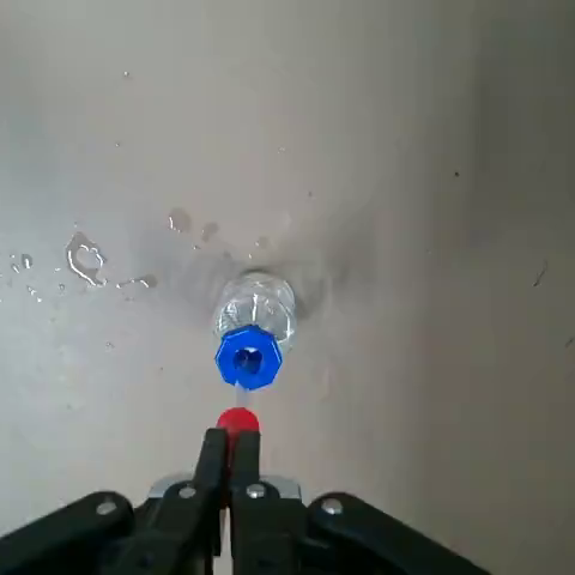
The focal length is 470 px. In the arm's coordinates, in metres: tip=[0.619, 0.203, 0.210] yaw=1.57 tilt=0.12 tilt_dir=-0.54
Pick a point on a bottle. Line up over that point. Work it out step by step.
Bottle: pixel (254, 318)
Going straight down, the gripper lands at: (255, 352)
Gap right in the image ≈ -0.002 m
Gap up in the image ≈ 0.013 m
Image right, in the arm's axes = (cos(yaw), sin(yaw)) = (cos(1.57), sin(1.57)) = (0.001, 1.000)
Image up, in the arm's axes = (-sin(yaw), cos(yaw)) = (-1.000, 0.001)
Move = gap right × image right + gap up × image up = -0.002 × (0.001, 1.000) + 0.013 × (-1.000, 0.001) = (-0.013, -0.002) m
New position = tip + move = (0.619, 0.203) + (-0.013, -0.002) = (0.606, 0.201) m
Length of the move = √((-0.013)² + (-0.002)²) = 0.013 m
Lined up before moving (within 0.02 m)? 0.013 < 0.02, so yes
